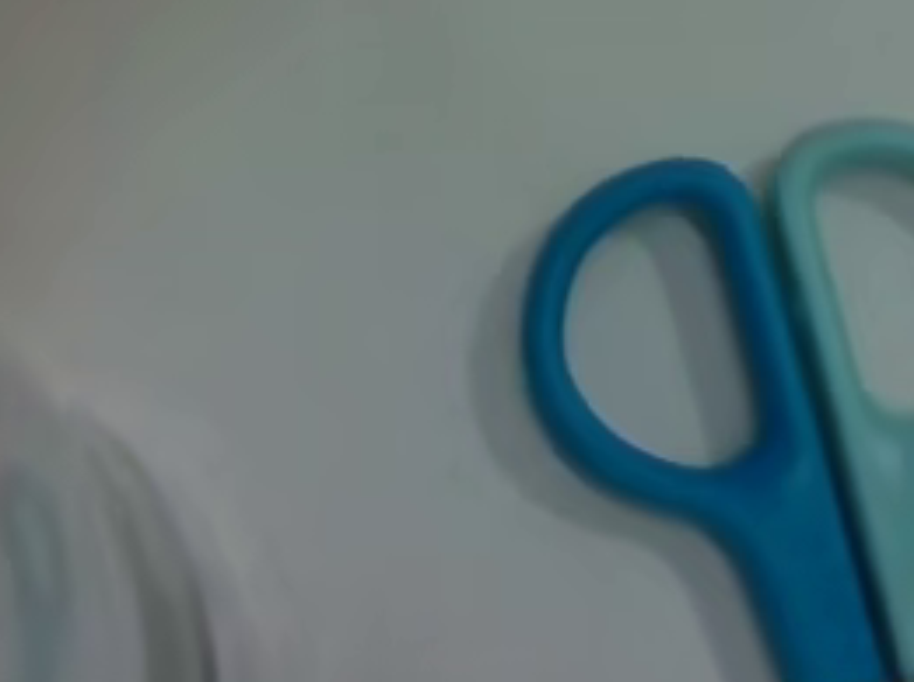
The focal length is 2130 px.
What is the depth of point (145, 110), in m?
0.219
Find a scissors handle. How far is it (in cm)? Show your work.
Position in the image: (768, 505)
Endpoints: (586, 478), (819, 413)
Size in the image = √((819 - 586)² + (478 - 413)²) = 242 px
Physical size ≈ 2.4 cm
Depth = focal length × physical size / size in the image = 2130 × 2.4 / 242 = 21.1 cm
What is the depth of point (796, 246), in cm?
21.1
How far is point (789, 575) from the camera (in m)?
0.204
